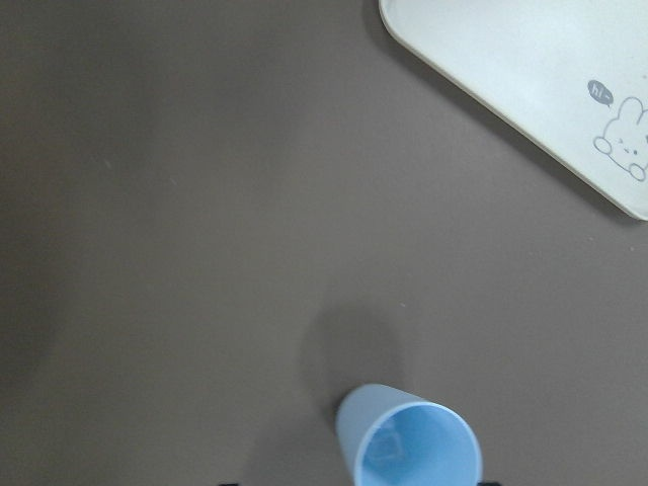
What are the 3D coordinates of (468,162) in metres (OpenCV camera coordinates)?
(0.113, -0.066, 0.371)

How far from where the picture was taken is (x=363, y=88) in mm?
352

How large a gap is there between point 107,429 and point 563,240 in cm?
37.0

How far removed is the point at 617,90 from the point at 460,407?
0.301 metres

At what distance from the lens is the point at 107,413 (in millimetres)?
306

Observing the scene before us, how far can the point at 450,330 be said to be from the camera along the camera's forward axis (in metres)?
0.363

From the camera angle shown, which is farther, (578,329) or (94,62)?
(578,329)

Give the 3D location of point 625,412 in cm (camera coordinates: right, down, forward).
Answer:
(25.6, 14.2, 39.8)

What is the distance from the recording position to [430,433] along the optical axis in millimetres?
307

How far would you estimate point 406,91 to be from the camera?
360 mm

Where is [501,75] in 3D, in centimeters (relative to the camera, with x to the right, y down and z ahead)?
(14.2, -13.7, 37.7)

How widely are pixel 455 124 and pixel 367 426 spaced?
23.6 cm

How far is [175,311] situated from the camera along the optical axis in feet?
1.041

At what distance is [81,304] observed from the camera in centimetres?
30.4

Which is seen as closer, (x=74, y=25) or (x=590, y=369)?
(x=74, y=25)

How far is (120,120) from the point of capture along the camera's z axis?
1.025 feet

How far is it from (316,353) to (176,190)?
150 mm

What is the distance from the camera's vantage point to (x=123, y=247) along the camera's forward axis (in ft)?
1.020

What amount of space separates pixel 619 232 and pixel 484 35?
0.202 meters

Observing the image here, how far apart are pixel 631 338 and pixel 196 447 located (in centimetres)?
36.3

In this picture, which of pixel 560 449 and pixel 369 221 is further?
pixel 560 449
